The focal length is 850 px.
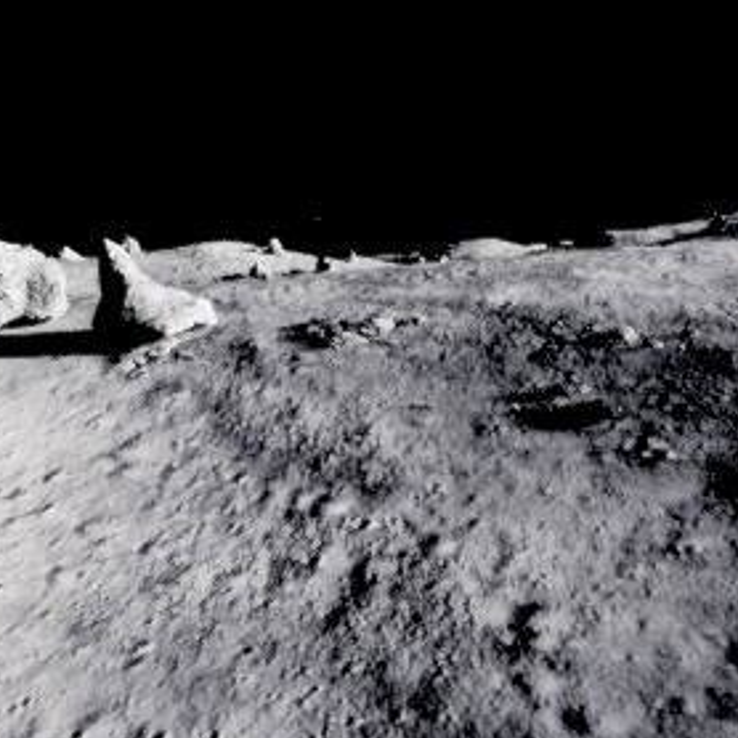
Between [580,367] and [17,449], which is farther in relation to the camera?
[580,367]

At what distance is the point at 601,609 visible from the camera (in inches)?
841

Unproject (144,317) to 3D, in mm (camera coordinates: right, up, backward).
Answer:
(-12508, 2826, -45324)

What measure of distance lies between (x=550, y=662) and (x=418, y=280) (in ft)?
145

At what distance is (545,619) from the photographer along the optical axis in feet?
69.2

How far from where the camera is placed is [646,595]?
21.8 m

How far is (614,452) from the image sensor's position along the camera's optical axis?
30.6m

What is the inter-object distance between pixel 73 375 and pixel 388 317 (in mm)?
17710

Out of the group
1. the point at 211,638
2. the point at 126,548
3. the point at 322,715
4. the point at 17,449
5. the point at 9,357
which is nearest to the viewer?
the point at 322,715

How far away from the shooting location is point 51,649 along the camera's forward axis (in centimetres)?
1977

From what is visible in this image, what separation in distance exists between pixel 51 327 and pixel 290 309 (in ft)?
52.0

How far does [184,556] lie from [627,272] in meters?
40.2

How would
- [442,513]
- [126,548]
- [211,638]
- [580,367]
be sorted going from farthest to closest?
[580,367]
[442,513]
[126,548]
[211,638]

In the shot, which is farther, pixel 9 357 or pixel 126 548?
pixel 9 357

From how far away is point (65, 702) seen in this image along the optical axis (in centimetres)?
1756

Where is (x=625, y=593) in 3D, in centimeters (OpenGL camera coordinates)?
(577, -523, -2201)

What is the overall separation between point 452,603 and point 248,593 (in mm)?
5329

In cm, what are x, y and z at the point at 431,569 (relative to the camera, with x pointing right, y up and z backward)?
(144, -533, -2399)

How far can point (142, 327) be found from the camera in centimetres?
4501

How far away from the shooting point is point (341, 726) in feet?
56.1

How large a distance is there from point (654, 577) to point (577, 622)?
292 cm

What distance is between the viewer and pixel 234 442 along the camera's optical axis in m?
34.0

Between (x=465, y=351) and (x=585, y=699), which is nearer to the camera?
(x=585, y=699)
